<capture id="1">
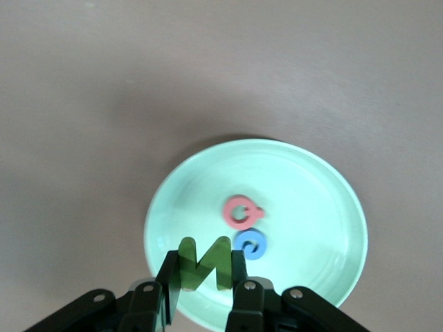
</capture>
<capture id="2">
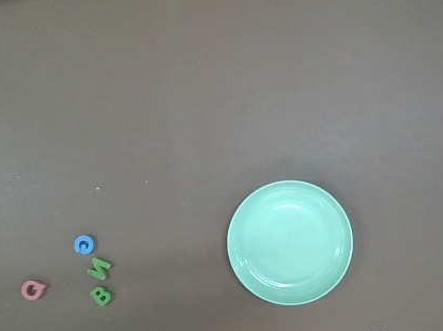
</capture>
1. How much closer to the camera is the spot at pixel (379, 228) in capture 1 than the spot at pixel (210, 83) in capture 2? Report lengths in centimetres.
43.5 cm
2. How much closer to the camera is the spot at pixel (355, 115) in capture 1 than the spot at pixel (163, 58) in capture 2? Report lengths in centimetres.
46.7 cm
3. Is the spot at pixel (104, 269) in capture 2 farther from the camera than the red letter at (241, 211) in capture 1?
Yes
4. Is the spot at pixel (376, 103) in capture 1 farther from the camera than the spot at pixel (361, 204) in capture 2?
No
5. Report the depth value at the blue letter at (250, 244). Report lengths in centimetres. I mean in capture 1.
25.5 cm
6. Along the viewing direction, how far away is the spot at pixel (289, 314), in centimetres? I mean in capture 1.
10.3 cm
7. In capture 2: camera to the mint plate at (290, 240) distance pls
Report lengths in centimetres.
65.7 cm
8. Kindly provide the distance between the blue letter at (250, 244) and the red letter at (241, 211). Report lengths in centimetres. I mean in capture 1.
3.3 cm
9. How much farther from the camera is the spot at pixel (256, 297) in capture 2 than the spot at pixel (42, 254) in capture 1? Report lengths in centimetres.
37.7 cm
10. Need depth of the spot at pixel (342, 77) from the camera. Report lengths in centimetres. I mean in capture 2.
66.2 cm
